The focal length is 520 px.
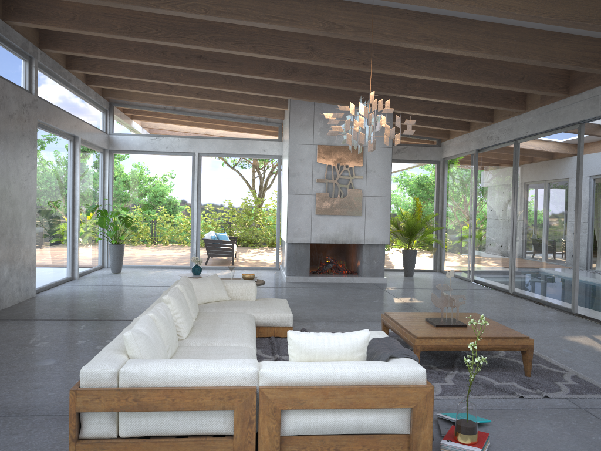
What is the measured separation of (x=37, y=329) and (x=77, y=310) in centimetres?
107

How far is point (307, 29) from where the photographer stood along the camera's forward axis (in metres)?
5.91

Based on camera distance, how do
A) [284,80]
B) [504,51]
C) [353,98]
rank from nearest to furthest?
[504,51], [284,80], [353,98]

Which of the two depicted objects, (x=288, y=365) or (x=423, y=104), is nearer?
(x=288, y=365)

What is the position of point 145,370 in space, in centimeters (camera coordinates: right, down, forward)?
(-83, 78, 280)

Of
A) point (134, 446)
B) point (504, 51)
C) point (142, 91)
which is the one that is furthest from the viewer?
point (142, 91)

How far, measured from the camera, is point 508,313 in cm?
738

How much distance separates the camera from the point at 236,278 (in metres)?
7.14

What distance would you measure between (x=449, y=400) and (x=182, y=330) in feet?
7.09

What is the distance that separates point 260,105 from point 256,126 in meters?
1.68

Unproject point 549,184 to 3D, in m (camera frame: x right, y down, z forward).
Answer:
(3.92, -0.64, 8.21)

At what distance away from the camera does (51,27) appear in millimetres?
6785

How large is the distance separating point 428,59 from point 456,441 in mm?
5626

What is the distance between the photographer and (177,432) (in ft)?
9.21

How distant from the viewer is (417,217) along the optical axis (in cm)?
1152

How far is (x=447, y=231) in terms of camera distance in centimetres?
1217

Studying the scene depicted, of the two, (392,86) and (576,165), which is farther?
(392,86)

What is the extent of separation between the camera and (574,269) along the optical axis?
751cm

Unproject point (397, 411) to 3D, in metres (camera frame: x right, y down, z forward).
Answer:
(0.54, 1.05, 2.92)

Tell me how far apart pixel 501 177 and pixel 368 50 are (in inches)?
163

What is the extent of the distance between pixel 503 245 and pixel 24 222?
26.3 feet

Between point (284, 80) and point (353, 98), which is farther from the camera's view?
point (353, 98)

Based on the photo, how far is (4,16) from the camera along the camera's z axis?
22.0 ft
